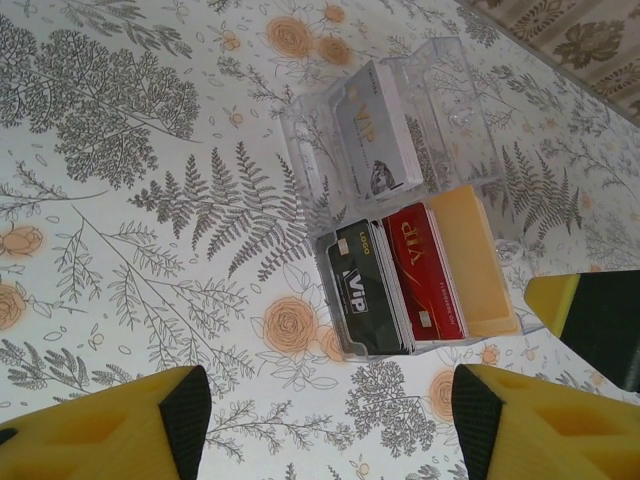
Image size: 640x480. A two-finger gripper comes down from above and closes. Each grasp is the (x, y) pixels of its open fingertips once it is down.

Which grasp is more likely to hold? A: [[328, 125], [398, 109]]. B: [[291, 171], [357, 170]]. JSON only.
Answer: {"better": "A", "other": "misses"}

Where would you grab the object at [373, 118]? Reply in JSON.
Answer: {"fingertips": [[358, 200], [415, 192]]}

